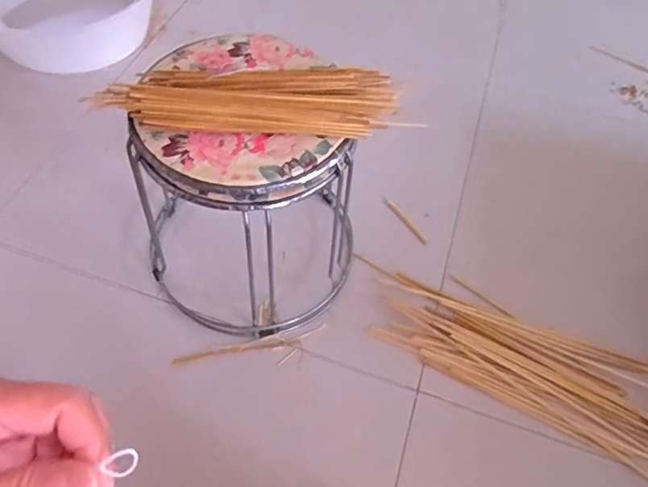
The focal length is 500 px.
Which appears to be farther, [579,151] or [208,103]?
[579,151]

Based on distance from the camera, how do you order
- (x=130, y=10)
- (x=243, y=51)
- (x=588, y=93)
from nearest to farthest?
(x=243, y=51)
(x=130, y=10)
(x=588, y=93)

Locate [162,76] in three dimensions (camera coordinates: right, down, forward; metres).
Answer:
(-0.202, -0.209, 0.630)

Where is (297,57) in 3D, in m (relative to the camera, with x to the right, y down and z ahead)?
(-0.036, -0.257, 0.698)

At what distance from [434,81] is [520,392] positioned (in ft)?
2.446

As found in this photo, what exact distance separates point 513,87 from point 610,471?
34.16 inches

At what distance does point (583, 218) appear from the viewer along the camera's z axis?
1.057 m

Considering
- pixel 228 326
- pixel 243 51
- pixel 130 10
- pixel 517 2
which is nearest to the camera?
pixel 243 51

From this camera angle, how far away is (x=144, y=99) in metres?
0.580

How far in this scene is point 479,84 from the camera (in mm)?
1223

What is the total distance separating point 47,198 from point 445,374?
0.830 m

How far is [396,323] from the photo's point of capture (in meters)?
0.845

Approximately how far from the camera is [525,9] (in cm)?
142.9

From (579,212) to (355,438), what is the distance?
0.682 metres

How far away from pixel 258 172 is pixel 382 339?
1.277 feet

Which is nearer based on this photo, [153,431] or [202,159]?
[202,159]

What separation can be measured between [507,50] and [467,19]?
145mm

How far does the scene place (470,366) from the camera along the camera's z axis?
2.667ft

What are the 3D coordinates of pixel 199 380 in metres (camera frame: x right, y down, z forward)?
(-0.191, 0.210, 0.772)

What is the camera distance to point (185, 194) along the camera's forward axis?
59.0cm

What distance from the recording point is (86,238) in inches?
41.58

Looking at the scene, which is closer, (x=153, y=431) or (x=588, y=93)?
(x=153, y=431)

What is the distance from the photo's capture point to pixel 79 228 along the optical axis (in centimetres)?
105.4
